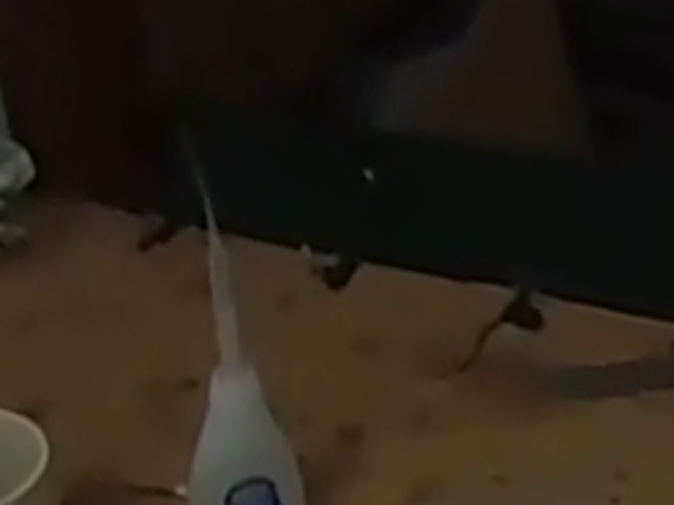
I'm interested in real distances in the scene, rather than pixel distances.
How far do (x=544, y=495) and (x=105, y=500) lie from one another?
0.139 m

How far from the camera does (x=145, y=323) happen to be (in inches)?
23.93

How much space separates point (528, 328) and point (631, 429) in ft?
0.229

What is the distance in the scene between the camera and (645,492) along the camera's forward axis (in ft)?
1.624

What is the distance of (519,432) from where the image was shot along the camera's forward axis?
0.532 metres

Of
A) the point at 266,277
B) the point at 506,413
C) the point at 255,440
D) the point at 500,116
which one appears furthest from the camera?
the point at 500,116

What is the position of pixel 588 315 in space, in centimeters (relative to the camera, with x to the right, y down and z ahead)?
(9.3, 2.3, 58.2)

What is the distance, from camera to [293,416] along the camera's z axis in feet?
1.800

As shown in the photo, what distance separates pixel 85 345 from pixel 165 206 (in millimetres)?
178

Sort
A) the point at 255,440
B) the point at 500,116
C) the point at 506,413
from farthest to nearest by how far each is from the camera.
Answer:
the point at 500,116 > the point at 506,413 > the point at 255,440

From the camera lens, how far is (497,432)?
533 millimetres

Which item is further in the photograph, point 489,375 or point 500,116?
point 500,116

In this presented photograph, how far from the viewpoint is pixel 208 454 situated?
47.7 cm

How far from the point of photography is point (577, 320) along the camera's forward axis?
58.2 centimetres

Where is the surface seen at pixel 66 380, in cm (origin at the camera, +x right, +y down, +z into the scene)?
(-10.0, 4.8, 59.4)

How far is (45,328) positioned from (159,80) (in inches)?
5.93

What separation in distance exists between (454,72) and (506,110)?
60 mm

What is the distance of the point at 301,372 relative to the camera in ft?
1.847

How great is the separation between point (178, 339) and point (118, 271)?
0.061 metres

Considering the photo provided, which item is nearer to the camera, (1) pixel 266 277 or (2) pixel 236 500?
(2) pixel 236 500

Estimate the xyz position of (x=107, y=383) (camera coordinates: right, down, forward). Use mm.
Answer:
(-84, 48, 587)

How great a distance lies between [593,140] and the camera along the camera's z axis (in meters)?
1.199
